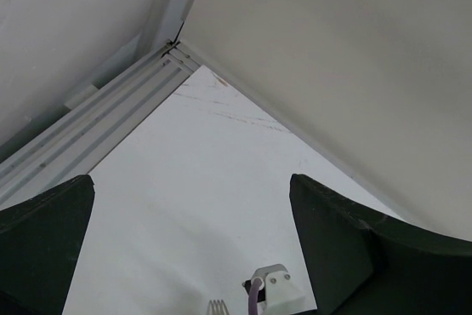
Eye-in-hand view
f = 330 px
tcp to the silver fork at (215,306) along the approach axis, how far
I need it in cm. Something like 3.6 centimeters.
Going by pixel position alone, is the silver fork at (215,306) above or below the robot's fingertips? The silver fork at (215,306) appears below the robot's fingertips in the image.
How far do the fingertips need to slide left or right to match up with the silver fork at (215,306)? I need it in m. 0.025 meters to the right to line up with the silver fork at (215,306).
